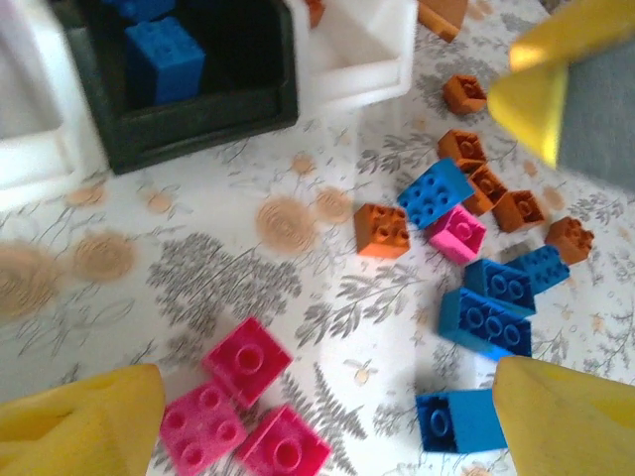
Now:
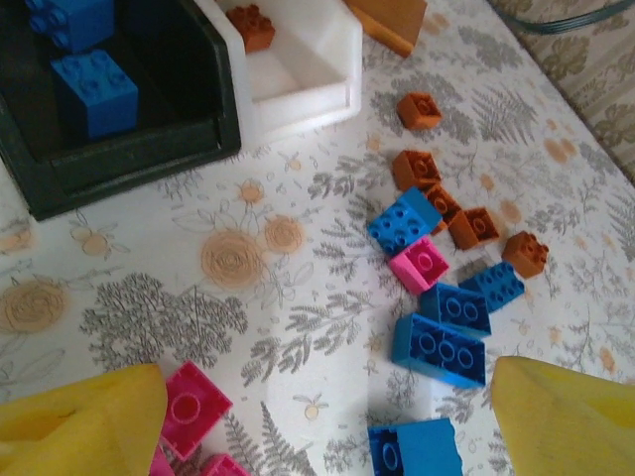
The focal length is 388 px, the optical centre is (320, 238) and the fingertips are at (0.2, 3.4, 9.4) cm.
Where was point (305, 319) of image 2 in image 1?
[355, 288]
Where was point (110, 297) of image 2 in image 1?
[174, 254]
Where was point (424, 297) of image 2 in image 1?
[469, 272]
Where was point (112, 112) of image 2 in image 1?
[179, 77]
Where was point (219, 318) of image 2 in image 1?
[275, 281]
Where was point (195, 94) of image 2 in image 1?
[256, 64]
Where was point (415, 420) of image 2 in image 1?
[464, 390]
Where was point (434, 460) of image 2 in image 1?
[480, 428]
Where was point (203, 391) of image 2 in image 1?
[265, 345]
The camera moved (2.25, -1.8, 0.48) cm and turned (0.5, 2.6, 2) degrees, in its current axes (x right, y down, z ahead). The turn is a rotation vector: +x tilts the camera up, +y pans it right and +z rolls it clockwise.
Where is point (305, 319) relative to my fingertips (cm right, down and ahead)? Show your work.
Same point in image 1: (355, 288)
Lens distortion: small
Corrected for the turn = (355, 288) rotated by (-0.5, -2.6, -2) degrees = (339, 290)
Shift in x = 339 - 305 = 34 px
Pixels from centre = 339 - 320 = 19 px
Depth = (focal length * move right - pixels from centre * move ahead) / shift = (388 * 2.25 - 19 * 0.48) / 34 = (873 - 9.12) / 34 = 863.88 / 34 = 25.4 cm
Right of the camera = (x - centre x) * depth / focal length = (305 - 320) * 25.4 / 388 = -1.0 cm
Down from the camera = (y - centre y) * depth / focal length = (319 - 238) * 25.4 / 388 = 5.3 cm
From the fingertips = (right, down, depth) - fingertips = (-1.0, 5.3, 25.4) - (0.2, 3.4, 9.4) = (-1.2, 1.9, 16.0) cm
If I closed now, would that point be between the fingertips? no
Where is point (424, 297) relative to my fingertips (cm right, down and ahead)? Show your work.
Same point in image 1: (469, 272)
Lens distortion: small, but there's too little parallax to triangulate reliably
Depth ≈ 28.7 cm
Right of the camera = (x - centre x) * depth / focal length = (424 - 320) * 28.7 / 388 = 7.7 cm
Down from the camera = (y - centre y) * depth / focal length = (297 - 238) * 28.7 / 388 = 4.4 cm
From the fingertips = (right, down, depth) - fingertips = (7.7, 4.4, 28.7) - (0.2, 3.4, 9.4) = (7.5, 1.0, 19.3) cm
If I closed now, would that point be between the fingertips? no
